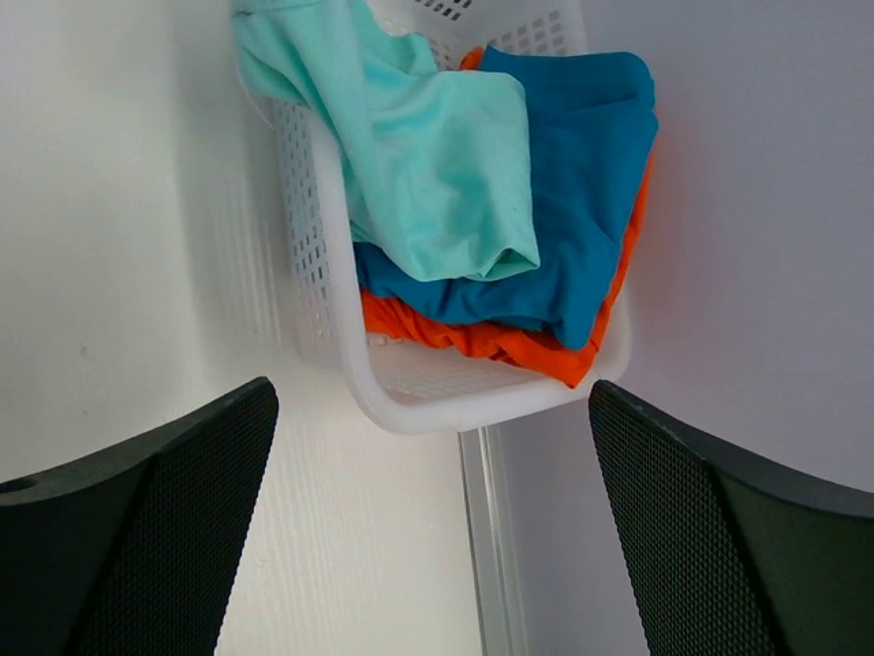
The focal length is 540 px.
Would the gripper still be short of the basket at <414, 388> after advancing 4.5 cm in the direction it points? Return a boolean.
true
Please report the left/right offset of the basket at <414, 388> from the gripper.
Best guess: 11 mm left.
